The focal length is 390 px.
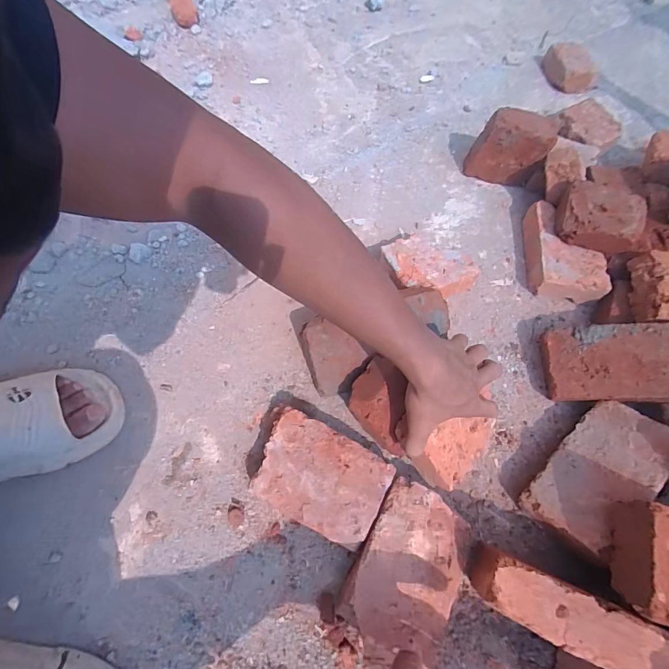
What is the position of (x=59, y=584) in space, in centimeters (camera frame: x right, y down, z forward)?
(-29.8, 27.1, 42.4)

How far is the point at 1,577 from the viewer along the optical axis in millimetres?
423

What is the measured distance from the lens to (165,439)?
49.5cm

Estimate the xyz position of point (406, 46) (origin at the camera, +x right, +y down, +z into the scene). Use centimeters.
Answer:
(15.3, -61.1, 83.1)

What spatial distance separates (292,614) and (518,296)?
0.53 meters

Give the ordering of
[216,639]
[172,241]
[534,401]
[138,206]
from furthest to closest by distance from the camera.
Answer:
[172,241]
[534,401]
[216,639]
[138,206]

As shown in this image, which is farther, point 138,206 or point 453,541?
point 453,541

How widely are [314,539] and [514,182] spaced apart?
2.166ft

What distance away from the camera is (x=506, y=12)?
88.0 cm

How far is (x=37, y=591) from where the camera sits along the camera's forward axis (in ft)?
1.38

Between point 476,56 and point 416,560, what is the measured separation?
0.94 metres

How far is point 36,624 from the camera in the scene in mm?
405

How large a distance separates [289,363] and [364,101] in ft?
1.80

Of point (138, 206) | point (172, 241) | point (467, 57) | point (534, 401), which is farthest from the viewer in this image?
point (467, 57)

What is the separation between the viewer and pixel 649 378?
481mm

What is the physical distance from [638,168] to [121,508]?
3.083 ft

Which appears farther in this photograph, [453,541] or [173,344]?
[173,344]

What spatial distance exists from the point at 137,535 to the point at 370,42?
3.196 ft

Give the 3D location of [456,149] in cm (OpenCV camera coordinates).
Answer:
(22.3, -33.9, 71.7)

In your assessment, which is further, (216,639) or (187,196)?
(216,639)

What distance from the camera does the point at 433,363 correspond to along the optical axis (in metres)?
0.34

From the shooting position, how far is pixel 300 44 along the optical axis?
0.81 m

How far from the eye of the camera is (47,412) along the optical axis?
45.2cm
